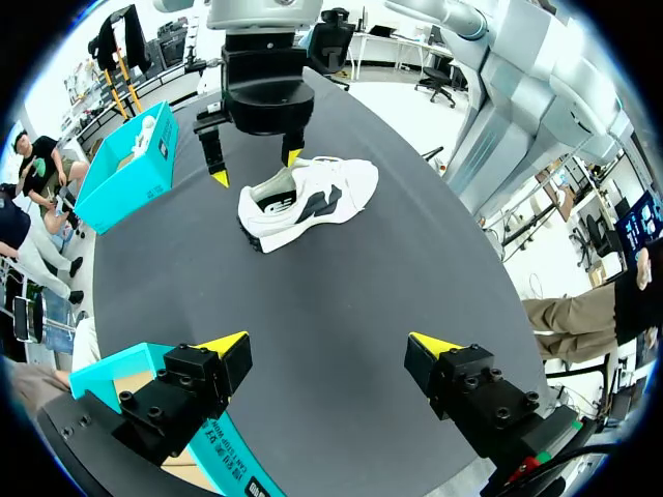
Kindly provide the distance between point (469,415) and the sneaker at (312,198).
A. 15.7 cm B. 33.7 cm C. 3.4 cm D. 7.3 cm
B
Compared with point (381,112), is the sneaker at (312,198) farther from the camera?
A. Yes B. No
B
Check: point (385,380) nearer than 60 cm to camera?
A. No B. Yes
B
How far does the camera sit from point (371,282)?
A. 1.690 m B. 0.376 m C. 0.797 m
B
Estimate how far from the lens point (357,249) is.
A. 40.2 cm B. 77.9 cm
A
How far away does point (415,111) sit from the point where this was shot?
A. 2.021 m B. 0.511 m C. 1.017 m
A
